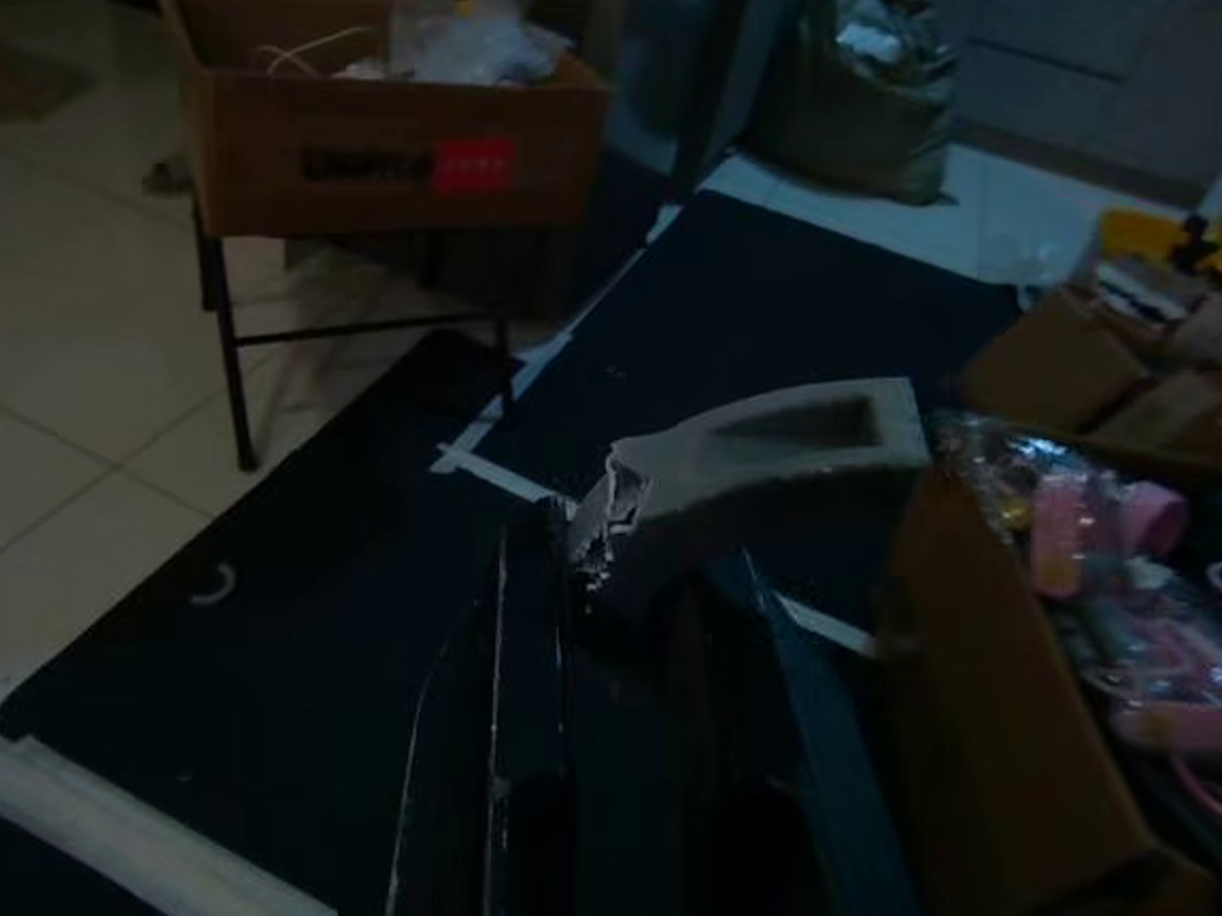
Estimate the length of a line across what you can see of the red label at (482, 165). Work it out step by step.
Physical size ≈ 9.1 cm
Opposite edges: (434, 165), (515, 165)
Apparent size = 515 − 434 = 81 px
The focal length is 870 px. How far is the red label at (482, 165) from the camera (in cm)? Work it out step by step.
Depth = focal length × physical size / apparent size = 870 × 9.1 / 81 = 97.7 cm
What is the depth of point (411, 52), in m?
0.999
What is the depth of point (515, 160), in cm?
96.8
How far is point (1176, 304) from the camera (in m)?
1.190
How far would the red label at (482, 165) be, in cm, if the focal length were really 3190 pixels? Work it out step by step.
Depth = focal length × physical size / apparent size = 3190 × 9.1 / 81 = 358.4 cm
